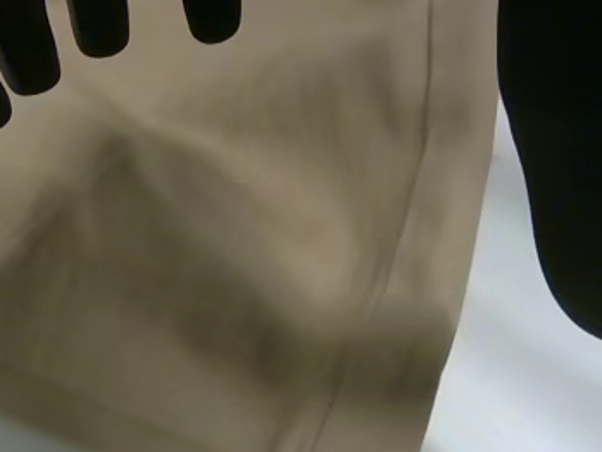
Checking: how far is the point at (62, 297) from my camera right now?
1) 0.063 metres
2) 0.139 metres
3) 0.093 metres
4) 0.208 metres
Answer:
4) 0.208 metres
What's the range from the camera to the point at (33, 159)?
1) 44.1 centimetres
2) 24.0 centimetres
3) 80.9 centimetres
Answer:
2) 24.0 centimetres
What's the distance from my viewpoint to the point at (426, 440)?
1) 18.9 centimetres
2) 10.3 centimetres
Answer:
1) 18.9 centimetres
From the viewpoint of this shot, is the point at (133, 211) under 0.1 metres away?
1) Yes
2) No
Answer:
2) No
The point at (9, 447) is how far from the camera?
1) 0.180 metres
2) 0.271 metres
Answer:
1) 0.180 metres
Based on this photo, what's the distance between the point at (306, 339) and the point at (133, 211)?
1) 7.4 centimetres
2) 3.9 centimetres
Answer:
1) 7.4 centimetres
